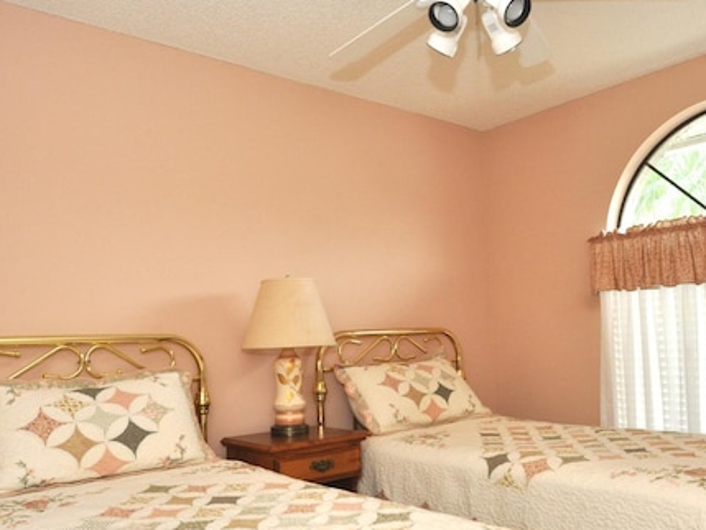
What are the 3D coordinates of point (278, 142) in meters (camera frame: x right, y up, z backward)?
(-0.38, 0.64, -3.40)

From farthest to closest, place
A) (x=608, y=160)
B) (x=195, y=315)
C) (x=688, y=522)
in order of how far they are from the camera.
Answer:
(x=608, y=160) > (x=195, y=315) > (x=688, y=522)

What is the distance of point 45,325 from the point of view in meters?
2.63

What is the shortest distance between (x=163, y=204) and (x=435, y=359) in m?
1.68

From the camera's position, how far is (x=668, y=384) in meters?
3.28

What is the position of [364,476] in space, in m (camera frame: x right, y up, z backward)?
(0.05, -0.97, -2.91)

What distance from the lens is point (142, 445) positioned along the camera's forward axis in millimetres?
2318

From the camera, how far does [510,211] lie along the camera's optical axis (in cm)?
420

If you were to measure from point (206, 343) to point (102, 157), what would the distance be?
3.05 ft

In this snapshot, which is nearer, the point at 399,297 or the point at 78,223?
the point at 78,223

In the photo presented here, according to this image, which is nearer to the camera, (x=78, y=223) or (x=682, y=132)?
(x=78, y=223)

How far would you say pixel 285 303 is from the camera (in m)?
2.91

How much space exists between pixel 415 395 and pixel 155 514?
1.63 metres

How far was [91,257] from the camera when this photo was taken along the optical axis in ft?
9.07

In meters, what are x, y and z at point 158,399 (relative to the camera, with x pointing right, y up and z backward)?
(-0.73, -0.51, -2.47)

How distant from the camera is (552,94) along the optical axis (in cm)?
375

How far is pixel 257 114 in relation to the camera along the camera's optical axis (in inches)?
131

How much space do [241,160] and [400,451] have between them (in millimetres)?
1614

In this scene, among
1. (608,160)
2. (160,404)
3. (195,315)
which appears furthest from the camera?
(608,160)

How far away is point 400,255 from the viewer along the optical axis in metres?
3.85

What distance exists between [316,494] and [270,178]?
184 centimetres

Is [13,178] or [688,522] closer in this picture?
[688,522]

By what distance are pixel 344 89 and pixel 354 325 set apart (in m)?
1.33
